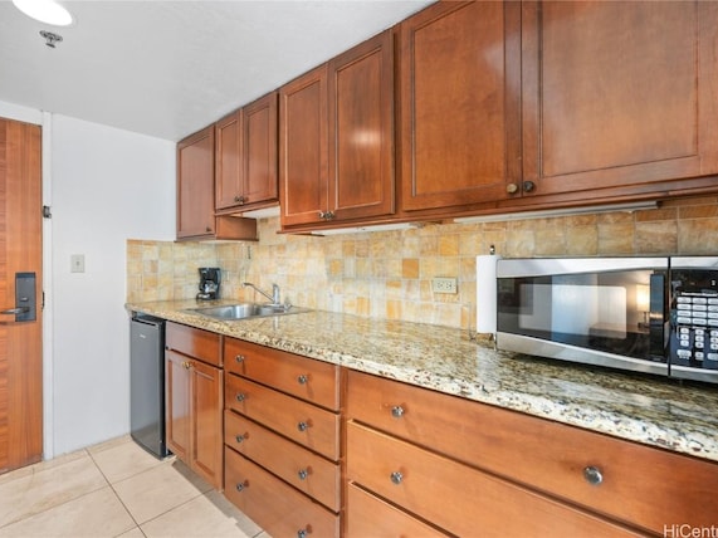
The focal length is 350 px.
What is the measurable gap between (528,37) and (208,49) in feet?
4.33

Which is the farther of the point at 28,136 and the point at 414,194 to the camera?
the point at 28,136

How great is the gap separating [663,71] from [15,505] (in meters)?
3.19

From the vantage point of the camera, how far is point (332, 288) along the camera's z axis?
7.08 feet

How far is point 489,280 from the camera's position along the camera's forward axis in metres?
1.27

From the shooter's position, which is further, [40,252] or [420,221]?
[40,252]

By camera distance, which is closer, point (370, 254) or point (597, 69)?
point (597, 69)

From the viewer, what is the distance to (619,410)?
722 mm

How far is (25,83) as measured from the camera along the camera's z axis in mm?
1889

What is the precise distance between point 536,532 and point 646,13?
50.7 inches

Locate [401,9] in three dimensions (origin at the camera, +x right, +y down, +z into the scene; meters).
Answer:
(0.16, -0.97, 1.32)

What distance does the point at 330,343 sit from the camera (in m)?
1.32

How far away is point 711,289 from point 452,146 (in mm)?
806

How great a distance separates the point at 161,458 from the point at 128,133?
7.40ft

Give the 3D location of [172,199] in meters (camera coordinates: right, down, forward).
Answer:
(-1.48, -0.56, 2.85)

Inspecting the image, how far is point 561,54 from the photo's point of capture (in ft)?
3.27

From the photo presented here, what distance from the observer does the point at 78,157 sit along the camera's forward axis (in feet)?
7.85

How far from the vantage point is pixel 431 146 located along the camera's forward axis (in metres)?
1.29

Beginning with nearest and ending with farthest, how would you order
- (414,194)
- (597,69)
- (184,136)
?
(597,69), (414,194), (184,136)

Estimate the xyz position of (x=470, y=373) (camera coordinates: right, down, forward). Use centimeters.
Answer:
(31, 29, 97)

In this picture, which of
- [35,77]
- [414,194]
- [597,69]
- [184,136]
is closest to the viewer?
[597,69]

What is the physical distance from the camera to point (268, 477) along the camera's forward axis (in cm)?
149

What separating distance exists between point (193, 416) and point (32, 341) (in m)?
1.19
